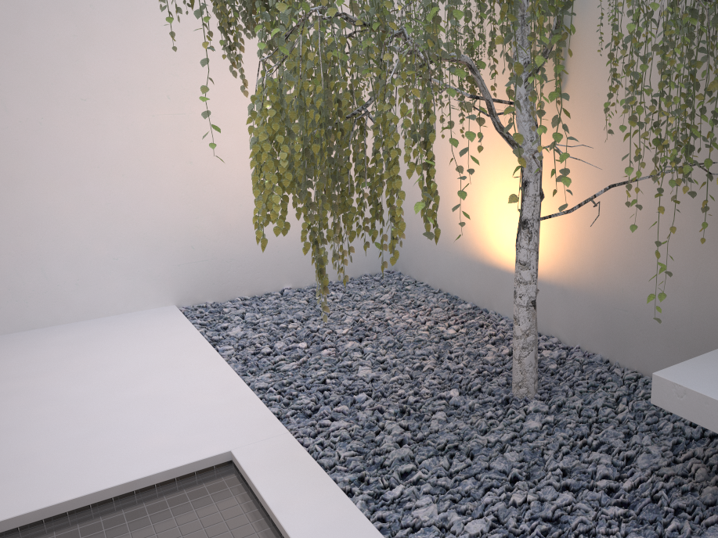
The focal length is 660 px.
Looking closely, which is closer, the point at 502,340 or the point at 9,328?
the point at 502,340

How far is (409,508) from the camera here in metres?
2.07

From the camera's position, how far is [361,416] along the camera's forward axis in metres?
2.74

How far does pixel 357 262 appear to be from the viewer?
4.95 metres

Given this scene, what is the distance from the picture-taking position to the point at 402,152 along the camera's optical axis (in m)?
4.65

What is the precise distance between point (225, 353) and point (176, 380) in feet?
1.28

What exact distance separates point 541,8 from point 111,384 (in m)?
2.59

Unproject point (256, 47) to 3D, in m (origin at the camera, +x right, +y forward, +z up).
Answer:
(-0.61, 4.42, 1.33)

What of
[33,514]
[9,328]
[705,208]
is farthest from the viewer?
[9,328]

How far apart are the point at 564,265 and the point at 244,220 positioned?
222cm

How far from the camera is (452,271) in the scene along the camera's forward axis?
427 centimetres

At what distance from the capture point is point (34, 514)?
2.34 meters

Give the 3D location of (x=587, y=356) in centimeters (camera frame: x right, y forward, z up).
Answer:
(111, 309, -43)

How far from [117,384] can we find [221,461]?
969 mm

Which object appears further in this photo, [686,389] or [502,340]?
[502,340]

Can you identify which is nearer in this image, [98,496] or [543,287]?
[98,496]

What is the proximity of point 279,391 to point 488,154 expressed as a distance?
1691mm

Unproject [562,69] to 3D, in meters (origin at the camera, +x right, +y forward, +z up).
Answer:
(0.53, 1.76, 0.55)

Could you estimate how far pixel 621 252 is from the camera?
2823mm

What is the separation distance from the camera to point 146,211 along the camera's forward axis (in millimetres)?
4362

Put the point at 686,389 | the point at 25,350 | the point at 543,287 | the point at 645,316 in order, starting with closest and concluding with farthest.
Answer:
the point at 686,389 → the point at 645,316 → the point at 543,287 → the point at 25,350

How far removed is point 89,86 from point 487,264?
7.71ft

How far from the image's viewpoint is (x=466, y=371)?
3060 millimetres
